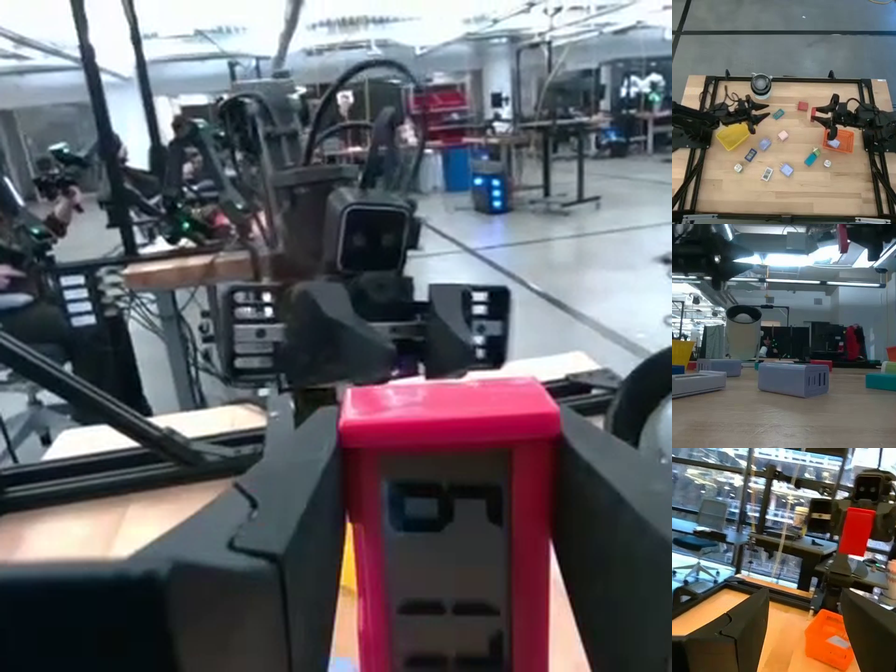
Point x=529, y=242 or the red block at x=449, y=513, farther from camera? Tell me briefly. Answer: Point x=529, y=242 is farther.
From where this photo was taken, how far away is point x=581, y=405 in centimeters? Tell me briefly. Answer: It's roughly 69.7 cm from the lens.
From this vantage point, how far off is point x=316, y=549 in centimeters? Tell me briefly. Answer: Estimated at 7.6 cm.
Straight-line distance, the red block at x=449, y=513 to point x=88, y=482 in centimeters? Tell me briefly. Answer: About 66.7 cm.
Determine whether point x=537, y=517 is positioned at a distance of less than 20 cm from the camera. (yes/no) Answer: Yes
